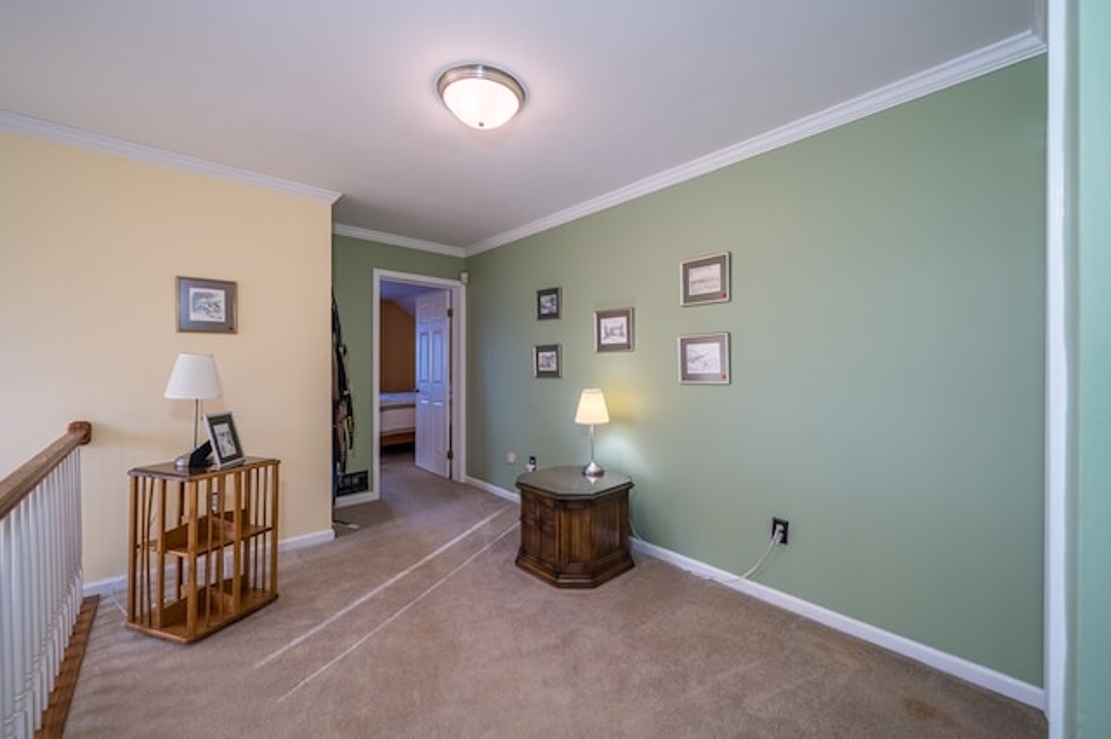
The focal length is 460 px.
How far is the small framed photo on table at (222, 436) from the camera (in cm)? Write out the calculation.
Edge pixels: (219, 413), (231, 466)
Actual size ≈ 28.7 cm
Apparent size = √((231 - 219)² + (466 - 413)²) = 54 px
Distance from the camera = focal length × actual size / apparent size = 460 × 28.7 / 54 = 244.5 cm
